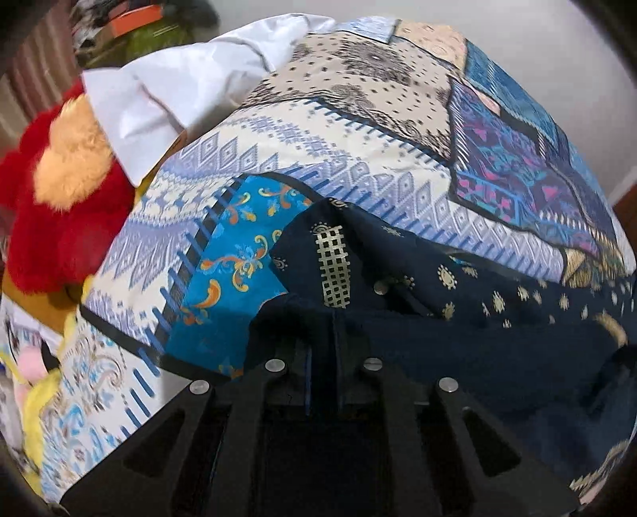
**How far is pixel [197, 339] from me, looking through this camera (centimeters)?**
Roughly 9.2 cm

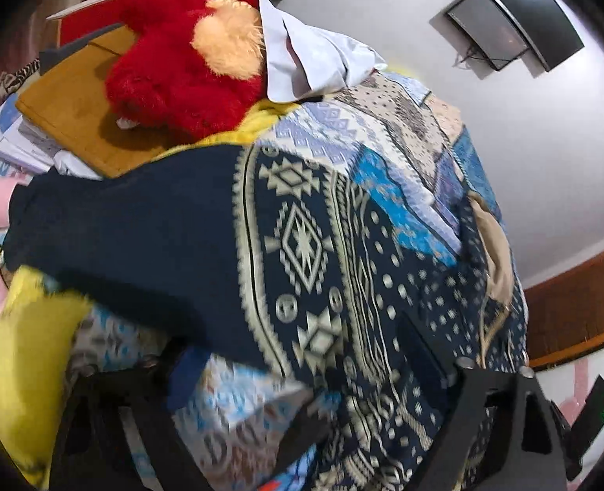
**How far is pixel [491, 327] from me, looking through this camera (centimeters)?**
Roughly 27.5 cm

